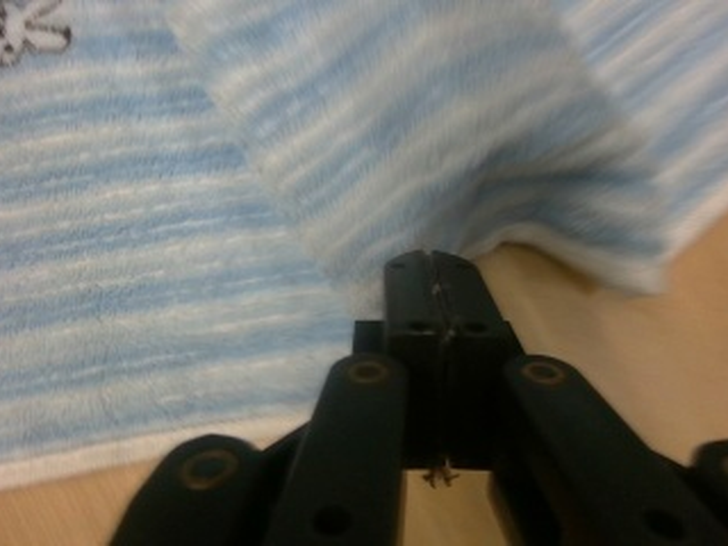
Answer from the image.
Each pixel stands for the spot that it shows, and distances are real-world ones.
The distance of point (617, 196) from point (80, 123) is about 6.2 inches.
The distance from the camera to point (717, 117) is 6.0 inches.
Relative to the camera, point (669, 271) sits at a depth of 6.0 inches.
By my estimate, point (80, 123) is 5.9 inches from the camera.
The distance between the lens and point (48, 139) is 5.9 inches.
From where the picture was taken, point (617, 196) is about 5.2 inches away.
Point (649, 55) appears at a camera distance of 6.0 inches.
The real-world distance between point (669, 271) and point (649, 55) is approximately 2.7 inches.
